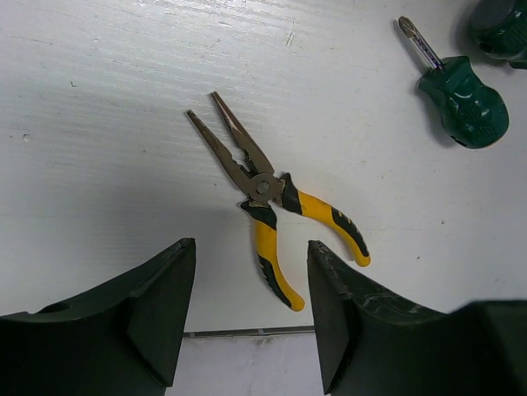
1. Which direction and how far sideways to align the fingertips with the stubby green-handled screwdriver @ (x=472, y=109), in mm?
Around 130 mm to the right.
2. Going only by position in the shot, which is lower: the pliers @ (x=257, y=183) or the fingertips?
In the shot, the fingertips appear lower than the pliers @ (x=257, y=183).
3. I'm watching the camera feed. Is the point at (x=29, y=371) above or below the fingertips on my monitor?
In the photo, the point at (x=29, y=371) is below the fingertips.
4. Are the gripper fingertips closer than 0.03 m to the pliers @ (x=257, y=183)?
No.
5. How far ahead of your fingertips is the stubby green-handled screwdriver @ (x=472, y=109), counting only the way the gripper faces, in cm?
It's 9.3 cm.
